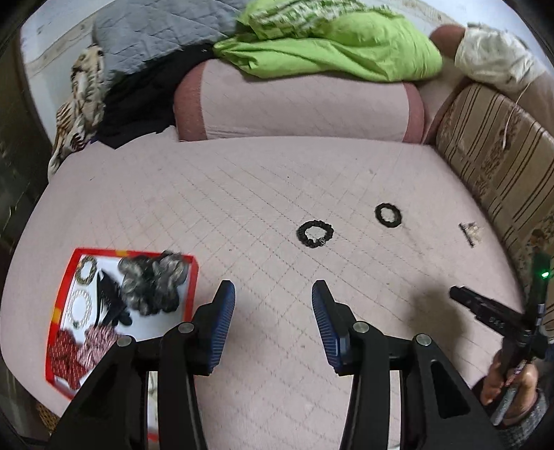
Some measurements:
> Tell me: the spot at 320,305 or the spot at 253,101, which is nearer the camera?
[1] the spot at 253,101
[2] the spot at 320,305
2
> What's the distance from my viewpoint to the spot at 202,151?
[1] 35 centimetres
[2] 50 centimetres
2
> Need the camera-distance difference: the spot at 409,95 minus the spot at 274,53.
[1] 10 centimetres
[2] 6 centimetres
1
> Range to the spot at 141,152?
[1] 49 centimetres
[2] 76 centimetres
1
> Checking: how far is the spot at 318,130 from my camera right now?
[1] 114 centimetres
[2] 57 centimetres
2
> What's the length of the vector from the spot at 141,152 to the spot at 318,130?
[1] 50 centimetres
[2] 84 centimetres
1
